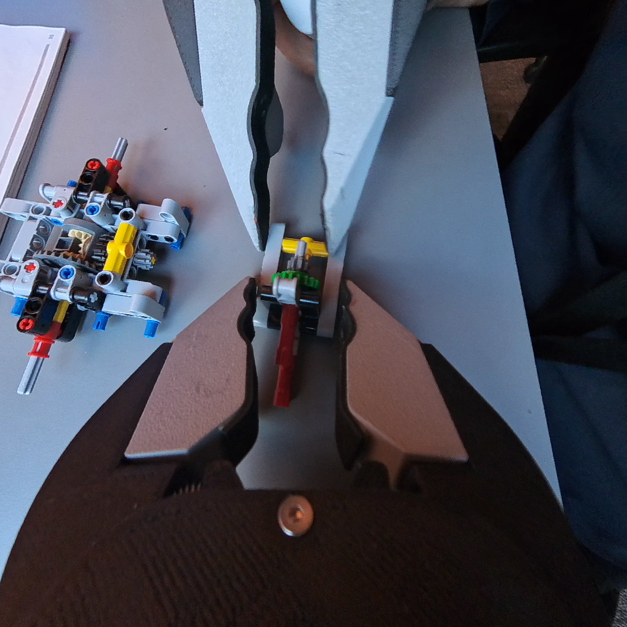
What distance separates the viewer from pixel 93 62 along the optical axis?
0.580ft

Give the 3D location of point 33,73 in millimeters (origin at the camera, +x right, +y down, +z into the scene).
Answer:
(-171, -147, 169)

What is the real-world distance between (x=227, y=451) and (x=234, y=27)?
0.456 ft

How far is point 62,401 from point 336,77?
0.180m

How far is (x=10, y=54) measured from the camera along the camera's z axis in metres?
0.171

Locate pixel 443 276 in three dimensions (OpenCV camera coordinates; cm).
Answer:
(6.8, -2.0, 16.0)

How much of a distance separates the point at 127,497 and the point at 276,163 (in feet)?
0.554

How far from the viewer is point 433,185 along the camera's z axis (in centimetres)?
17.2

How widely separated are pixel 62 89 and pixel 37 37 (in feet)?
0.140

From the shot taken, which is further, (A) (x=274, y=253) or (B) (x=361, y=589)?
(A) (x=274, y=253)

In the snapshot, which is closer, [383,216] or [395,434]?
[395,434]

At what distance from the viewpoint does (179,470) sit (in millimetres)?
60

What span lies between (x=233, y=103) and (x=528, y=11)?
0.282 m

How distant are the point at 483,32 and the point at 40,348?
355 millimetres

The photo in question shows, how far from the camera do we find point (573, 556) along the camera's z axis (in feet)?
0.169

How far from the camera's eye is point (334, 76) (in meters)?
0.103

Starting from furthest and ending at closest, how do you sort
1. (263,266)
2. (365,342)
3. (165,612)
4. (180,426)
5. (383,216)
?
(383,216) → (263,266) → (365,342) → (180,426) → (165,612)

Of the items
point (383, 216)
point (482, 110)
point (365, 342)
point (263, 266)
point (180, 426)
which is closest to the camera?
point (180, 426)

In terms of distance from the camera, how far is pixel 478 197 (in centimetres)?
17.2

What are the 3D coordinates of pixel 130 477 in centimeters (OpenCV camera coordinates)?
(-3.7, 3.3, 5.7)

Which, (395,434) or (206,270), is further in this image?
(206,270)

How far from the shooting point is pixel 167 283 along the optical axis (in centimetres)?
15.0

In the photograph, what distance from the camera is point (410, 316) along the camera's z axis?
0.154 meters
